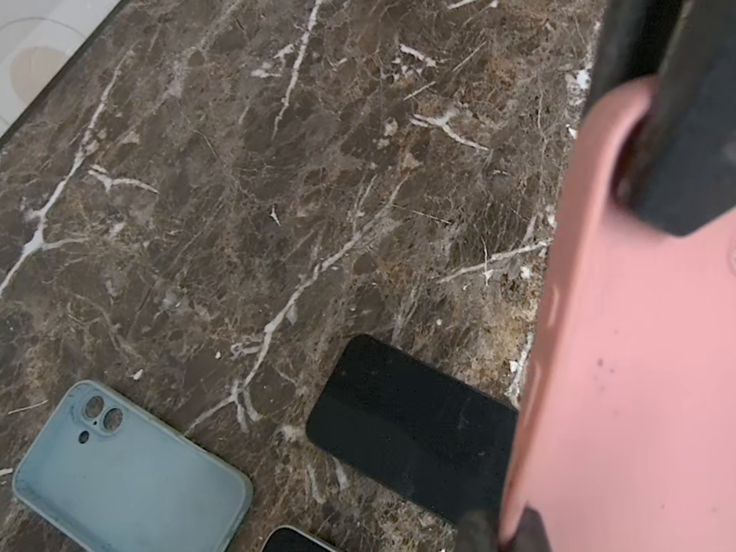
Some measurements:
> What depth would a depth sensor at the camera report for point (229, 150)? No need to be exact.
roughly 47 centimeters
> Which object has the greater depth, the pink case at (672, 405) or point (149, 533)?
point (149, 533)
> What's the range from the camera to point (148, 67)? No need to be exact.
roughly 53 centimeters
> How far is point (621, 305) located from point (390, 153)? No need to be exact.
roughly 35 centimeters
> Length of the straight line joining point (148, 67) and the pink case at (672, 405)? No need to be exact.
roughly 54 centimeters
